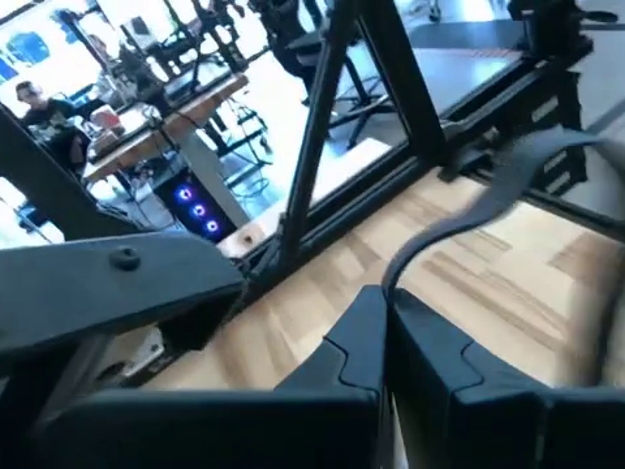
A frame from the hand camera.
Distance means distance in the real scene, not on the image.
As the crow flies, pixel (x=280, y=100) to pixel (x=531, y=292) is 3548 millimeters.
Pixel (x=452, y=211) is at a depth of 450 millimeters.
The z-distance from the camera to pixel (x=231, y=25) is 2455 millimeters.
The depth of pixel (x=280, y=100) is 3644 millimeters.
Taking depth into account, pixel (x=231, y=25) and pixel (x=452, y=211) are 2399 millimeters apart.
